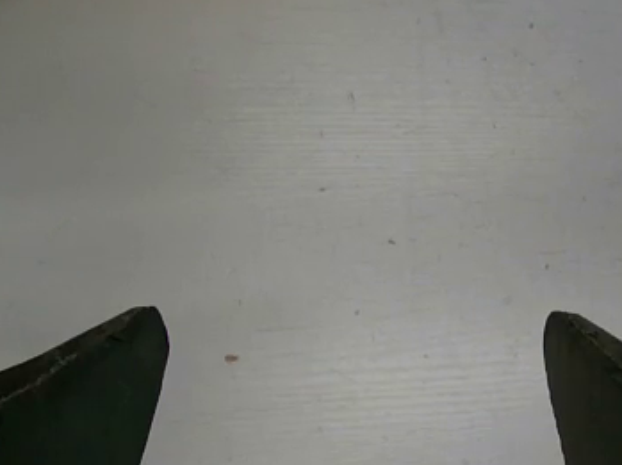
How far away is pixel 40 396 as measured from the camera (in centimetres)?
10.1

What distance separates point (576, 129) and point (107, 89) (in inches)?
10.15

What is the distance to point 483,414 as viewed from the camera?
1.282 feet

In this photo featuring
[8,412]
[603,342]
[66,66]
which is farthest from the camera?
[66,66]

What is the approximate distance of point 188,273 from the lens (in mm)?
366

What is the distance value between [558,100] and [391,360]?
6.98 inches

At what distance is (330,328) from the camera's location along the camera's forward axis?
14.84 inches

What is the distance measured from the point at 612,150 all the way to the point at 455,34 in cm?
11.7

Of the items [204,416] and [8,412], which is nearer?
[8,412]

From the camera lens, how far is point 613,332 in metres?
0.40

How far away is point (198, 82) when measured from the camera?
36.3cm

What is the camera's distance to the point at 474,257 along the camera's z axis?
1.267ft

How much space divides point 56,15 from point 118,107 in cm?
5.3

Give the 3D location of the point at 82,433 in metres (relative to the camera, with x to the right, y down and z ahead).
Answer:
(-0.036, 0.032, 0.113)

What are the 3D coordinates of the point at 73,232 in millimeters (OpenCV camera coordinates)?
(-117, 0, 359)

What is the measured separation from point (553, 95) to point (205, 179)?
0.659 ft

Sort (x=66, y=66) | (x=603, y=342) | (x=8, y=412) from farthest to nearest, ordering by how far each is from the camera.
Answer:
(x=66, y=66), (x=603, y=342), (x=8, y=412)

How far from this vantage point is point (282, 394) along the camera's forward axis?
37.5cm

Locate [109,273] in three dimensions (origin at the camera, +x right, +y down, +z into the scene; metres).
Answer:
(-0.100, 0.021, 0.362)

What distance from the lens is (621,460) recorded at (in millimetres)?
97

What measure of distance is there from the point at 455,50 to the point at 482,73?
0.78 inches

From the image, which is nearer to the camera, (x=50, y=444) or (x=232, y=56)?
(x=50, y=444)
